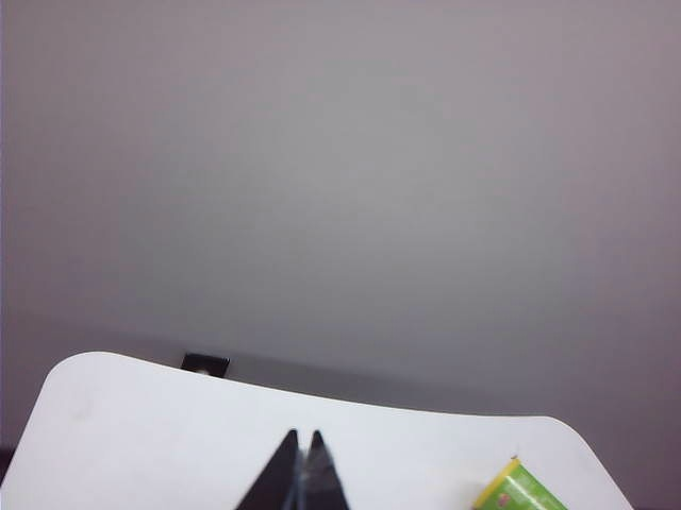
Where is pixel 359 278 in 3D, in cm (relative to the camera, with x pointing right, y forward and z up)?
(1.8, 92.2, -4.3)

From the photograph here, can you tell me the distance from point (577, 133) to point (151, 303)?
0.81 meters

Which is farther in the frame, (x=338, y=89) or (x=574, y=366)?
(x=574, y=366)

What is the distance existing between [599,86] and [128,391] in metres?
0.82

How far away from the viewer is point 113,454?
1.396 ft

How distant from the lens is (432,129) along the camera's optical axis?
786 millimetres

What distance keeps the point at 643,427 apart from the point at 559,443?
85.7 centimetres

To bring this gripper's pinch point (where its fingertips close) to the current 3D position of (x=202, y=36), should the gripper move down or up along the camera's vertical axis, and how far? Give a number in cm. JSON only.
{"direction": "up", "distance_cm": 33.5}

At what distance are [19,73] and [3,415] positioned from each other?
2.287 ft

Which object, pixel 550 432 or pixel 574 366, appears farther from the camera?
pixel 574 366

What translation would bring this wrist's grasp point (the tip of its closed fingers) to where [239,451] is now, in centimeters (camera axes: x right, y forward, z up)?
(-9.9, 38.4, -15.5)

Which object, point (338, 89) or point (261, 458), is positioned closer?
point (261, 458)

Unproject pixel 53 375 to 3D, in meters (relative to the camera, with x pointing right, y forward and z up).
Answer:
(-0.285, 0.468, -0.115)

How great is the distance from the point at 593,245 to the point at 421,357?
42.1cm

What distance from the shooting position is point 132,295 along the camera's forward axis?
856mm

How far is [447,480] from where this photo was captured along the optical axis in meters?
0.55

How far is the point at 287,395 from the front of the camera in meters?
0.57

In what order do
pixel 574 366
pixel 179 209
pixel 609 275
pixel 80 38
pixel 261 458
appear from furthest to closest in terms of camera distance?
pixel 574 366, pixel 609 275, pixel 179 209, pixel 80 38, pixel 261 458

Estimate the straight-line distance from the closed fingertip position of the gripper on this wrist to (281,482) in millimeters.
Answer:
14

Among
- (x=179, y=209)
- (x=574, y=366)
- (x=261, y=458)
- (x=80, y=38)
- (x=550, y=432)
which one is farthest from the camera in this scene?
(x=574, y=366)

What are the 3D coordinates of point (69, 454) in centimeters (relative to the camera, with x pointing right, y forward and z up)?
(-23.6, 40.9, -16.8)

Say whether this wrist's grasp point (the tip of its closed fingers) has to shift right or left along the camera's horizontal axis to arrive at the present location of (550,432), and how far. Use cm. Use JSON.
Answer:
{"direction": "right", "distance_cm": 30.5}

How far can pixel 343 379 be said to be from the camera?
1.06m

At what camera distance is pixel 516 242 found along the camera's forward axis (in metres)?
0.94

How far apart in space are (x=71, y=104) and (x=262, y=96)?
261 millimetres

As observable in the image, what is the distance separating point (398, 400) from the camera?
1.12 m

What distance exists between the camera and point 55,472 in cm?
39.3
